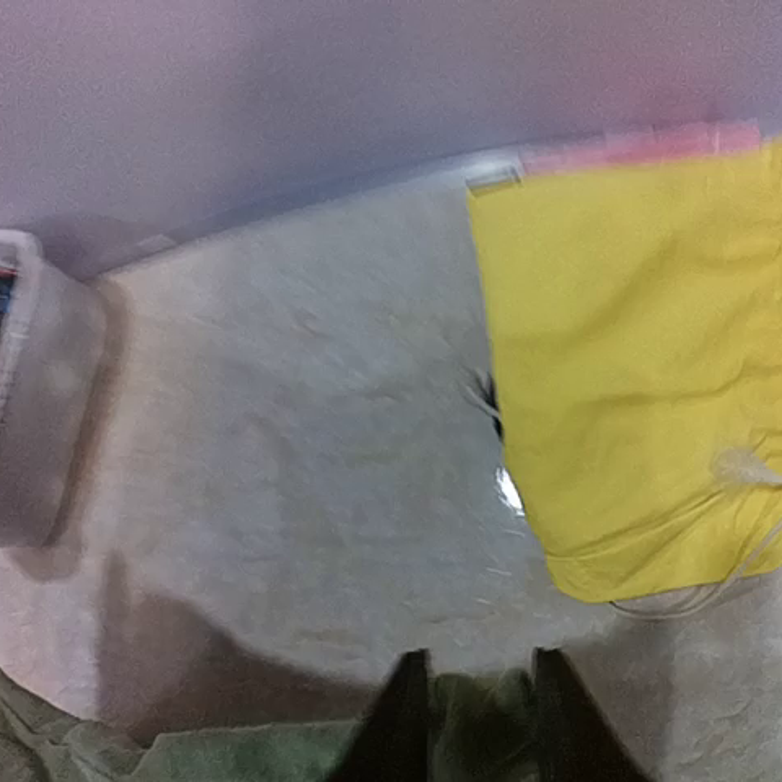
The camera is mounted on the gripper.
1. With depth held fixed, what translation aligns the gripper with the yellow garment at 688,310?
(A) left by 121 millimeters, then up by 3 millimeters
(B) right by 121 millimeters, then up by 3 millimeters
B
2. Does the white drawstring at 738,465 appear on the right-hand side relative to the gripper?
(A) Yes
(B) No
A
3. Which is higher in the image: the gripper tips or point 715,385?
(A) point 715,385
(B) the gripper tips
A
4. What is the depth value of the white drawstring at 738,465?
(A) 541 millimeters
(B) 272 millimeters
B
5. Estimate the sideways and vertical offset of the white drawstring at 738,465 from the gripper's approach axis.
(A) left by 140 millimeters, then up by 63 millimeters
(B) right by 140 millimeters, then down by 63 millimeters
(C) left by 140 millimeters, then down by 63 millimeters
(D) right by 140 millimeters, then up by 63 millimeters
B
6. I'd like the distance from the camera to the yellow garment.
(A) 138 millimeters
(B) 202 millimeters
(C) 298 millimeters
C
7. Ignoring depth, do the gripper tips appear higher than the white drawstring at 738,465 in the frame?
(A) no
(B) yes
A
